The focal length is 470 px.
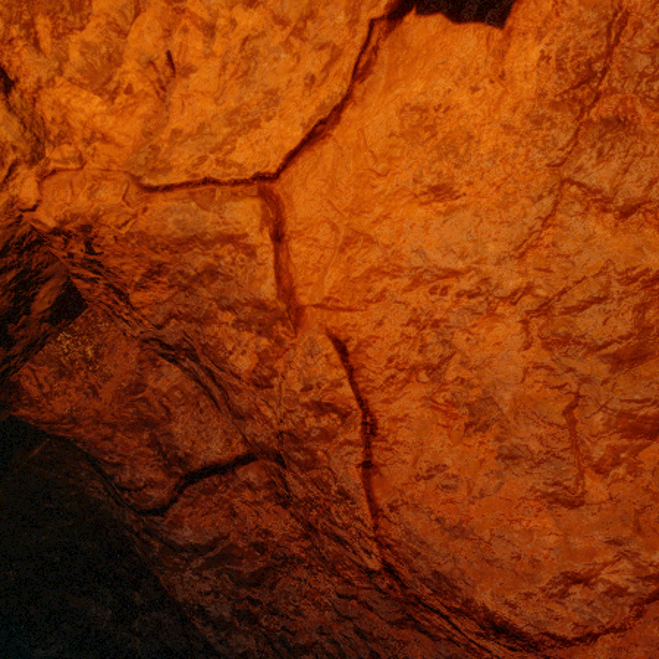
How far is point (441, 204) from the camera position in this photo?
1694mm

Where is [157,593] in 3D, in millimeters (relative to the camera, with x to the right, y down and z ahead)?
(-1195, 1831, 3156)

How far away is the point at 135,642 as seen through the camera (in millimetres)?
3378

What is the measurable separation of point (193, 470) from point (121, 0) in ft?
7.28

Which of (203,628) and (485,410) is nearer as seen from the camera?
(485,410)

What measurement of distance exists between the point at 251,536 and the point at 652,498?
179cm

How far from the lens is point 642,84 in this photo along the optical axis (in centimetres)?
147

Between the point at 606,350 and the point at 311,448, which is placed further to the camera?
the point at 311,448

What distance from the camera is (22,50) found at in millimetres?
1890

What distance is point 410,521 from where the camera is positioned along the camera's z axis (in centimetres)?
187

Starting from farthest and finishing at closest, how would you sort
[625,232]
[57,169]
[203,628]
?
[203,628]
[57,169]
[625,232]

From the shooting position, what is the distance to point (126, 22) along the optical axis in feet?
6.29

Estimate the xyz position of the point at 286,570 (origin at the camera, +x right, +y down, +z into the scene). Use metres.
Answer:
(-0.23, 1.26, 2.42)

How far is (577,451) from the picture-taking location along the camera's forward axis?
1.62 metres

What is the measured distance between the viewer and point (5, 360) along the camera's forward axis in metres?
2.35

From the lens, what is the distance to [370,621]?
216cm

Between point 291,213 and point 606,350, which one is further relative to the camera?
point 291,213

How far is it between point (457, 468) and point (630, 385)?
2.09 ft

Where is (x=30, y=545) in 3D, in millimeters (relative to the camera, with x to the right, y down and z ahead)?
(-2230, 1606, 3337)

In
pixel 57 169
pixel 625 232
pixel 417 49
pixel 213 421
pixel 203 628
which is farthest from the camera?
pixel 203 628

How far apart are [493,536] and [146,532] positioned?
84.8 inches

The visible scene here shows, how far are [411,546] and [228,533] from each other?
111cm

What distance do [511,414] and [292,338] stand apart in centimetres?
88
